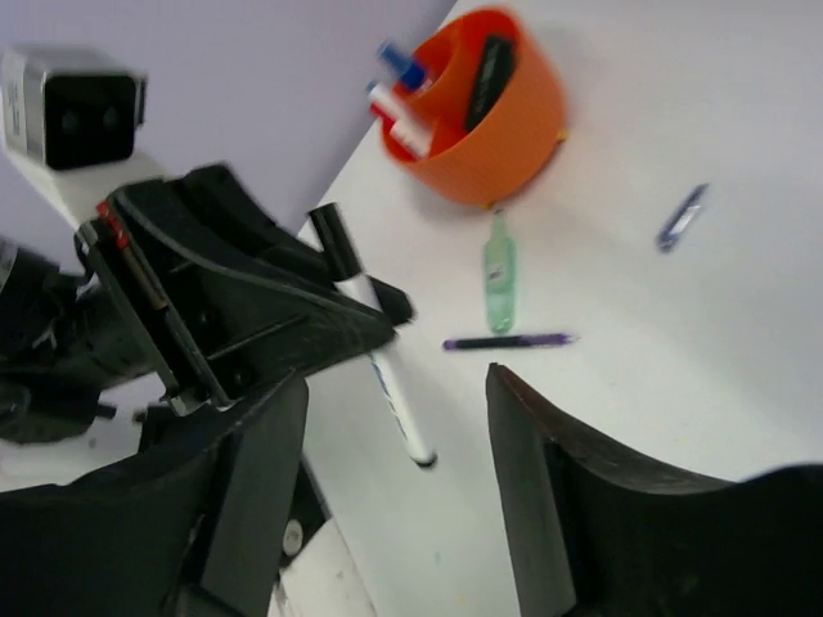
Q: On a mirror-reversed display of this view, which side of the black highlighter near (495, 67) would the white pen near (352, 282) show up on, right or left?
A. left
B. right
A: B. right
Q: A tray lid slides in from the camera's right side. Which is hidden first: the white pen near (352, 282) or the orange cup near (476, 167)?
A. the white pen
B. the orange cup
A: B. the orange cup
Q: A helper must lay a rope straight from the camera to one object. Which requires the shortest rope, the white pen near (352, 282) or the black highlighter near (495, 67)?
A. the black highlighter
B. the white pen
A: B. the white pen
